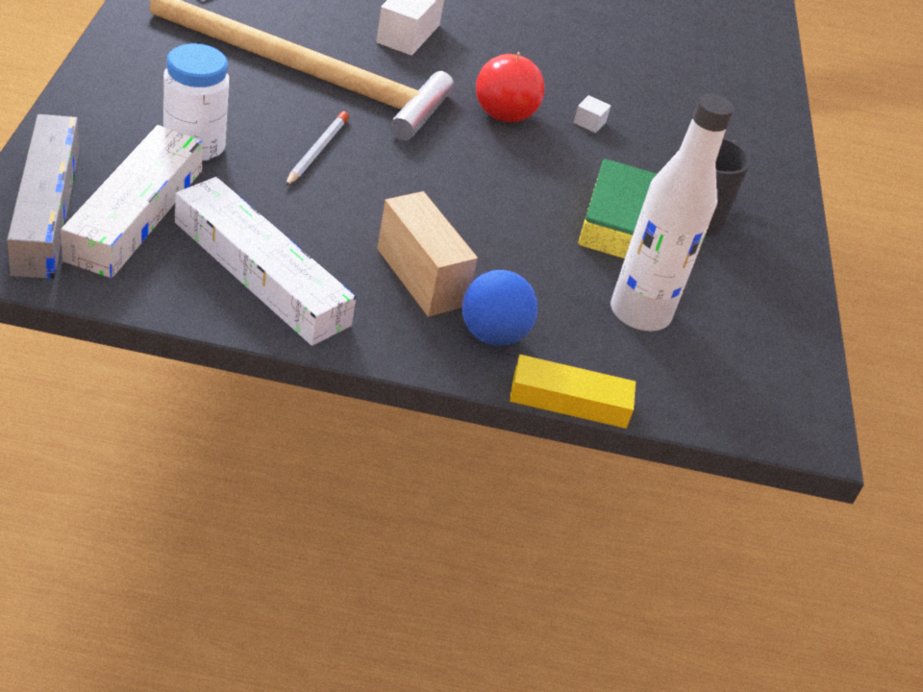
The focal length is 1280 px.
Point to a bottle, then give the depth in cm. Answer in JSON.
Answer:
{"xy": [673, 223], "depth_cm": 111.2}

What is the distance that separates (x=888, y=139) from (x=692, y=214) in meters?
1.833

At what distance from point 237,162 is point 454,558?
70.4cm

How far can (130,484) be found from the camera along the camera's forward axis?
1746 mm

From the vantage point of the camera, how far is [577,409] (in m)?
1.094

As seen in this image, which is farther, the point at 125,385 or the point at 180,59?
the point at 125,385

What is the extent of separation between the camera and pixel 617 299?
119.8cm

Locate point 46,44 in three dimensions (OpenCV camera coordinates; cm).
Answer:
(-79.7, -57.9, 246.7)

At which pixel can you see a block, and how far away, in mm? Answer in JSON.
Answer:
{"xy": [591, 113], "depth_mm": 1413}

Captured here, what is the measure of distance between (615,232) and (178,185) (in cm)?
42.0

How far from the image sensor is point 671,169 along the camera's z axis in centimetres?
110.1

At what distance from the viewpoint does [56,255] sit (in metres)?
1.114

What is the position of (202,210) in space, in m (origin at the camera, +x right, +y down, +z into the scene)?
(-0.233, -0.121, 1.154)

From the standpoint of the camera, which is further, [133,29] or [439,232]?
[133,29]

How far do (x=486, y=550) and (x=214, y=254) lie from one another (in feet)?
2.481

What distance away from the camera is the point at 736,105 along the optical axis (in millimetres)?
1522

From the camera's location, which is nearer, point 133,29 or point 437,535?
point 133,29

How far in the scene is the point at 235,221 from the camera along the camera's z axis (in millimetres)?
1152

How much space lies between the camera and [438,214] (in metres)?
1.173
